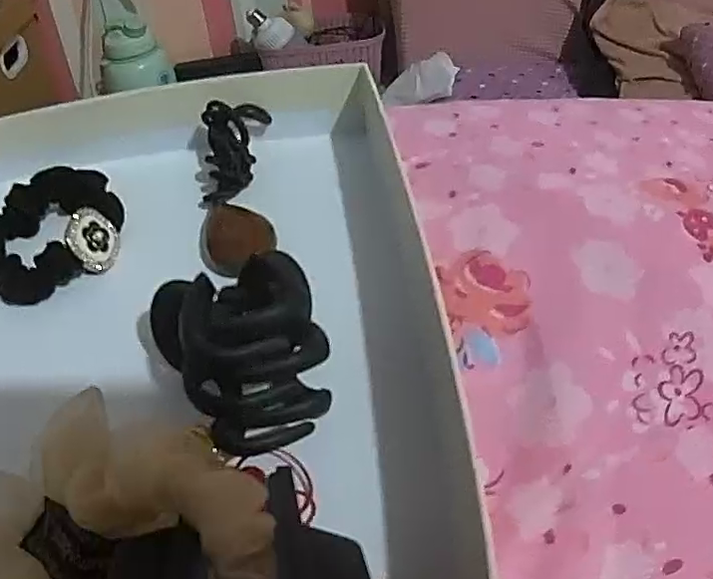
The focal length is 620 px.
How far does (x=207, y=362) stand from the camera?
0.440 ft

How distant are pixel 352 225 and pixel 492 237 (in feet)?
0.167

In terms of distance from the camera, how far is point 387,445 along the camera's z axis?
16.1 cm

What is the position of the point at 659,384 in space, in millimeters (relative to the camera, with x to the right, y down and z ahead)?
(92, 26, 166)

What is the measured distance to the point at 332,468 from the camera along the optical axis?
158 mm

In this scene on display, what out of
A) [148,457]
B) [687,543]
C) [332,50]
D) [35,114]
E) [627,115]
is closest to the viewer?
[148,457]

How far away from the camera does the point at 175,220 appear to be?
0.755 ft

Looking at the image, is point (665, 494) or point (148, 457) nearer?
point (148, 457)

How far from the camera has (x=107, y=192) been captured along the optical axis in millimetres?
221

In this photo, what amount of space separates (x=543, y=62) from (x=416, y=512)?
89.0 cm

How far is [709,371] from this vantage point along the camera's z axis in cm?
16.7

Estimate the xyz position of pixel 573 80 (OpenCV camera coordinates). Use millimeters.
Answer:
(335, -310, 845)

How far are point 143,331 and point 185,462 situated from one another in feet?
0.327

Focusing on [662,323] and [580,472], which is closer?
[580,472]

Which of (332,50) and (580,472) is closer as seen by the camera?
(580,472)

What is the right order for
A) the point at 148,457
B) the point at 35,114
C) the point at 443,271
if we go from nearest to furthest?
the point at 148,457 < the point at 443,271 < the point at 35,114

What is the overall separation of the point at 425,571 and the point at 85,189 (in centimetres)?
18.2

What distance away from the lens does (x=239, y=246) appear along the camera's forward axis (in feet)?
0.676

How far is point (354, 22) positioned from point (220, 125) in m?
0.801

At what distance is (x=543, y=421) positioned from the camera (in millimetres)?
162

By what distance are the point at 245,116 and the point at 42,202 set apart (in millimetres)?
91

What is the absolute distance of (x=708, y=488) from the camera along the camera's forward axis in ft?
0.465

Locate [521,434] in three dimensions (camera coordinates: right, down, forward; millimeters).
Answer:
(46, 38, 160)
